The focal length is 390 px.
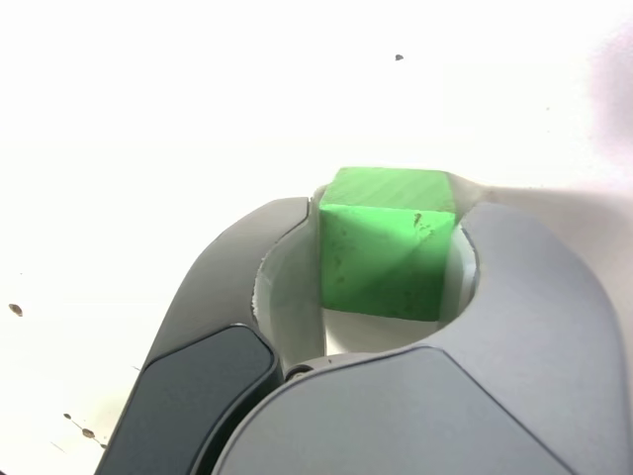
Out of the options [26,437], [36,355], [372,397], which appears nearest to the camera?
[372,397]

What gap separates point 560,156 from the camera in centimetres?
13.1

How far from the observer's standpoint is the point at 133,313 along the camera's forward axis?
216 millimetres

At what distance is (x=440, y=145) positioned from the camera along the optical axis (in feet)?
0.45

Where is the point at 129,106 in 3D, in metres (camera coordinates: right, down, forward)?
(-0.076, -0.054, 0.157)

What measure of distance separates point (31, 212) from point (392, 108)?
187 mm

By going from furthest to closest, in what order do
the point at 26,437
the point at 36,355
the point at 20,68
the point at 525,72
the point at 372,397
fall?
the point at 26,437 > the point at 36,355 > the point at 20,68 > the point at 525,72 > the point at 372,397

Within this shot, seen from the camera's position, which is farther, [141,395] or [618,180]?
[618,180]

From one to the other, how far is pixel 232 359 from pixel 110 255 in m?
0.16

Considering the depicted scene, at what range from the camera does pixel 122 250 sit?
0.643ft

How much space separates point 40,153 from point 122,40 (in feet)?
0.24

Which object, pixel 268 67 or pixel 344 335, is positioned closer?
pixel 268 67

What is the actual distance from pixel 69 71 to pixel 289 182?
101 millimetres

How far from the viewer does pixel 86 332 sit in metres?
0.23

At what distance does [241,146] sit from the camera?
15.5 cm

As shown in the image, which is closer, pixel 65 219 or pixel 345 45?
pixel 345 45

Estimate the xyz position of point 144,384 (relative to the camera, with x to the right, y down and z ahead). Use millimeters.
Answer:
(-29, 25, 66)

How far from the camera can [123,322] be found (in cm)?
22.2

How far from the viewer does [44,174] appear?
0.18m

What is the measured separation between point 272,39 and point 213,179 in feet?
0.20

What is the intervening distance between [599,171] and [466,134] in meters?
0.05

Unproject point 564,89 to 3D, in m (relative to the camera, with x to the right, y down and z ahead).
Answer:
(0.080, -0.047, 0.121)

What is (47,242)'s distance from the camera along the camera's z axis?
0.674 feet
